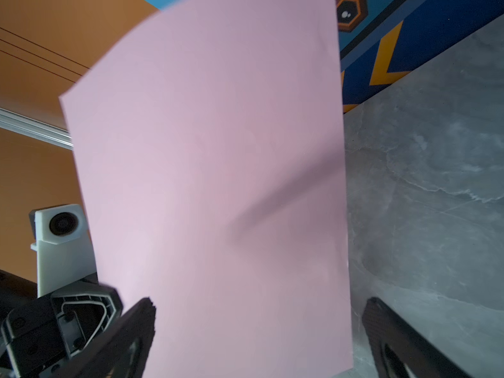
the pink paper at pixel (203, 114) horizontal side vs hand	left
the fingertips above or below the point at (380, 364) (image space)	above
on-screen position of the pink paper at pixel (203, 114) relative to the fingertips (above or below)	above
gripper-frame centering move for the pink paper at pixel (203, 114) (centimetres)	left by 3.4, then up by 6.7
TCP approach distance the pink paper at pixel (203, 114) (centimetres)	6.8
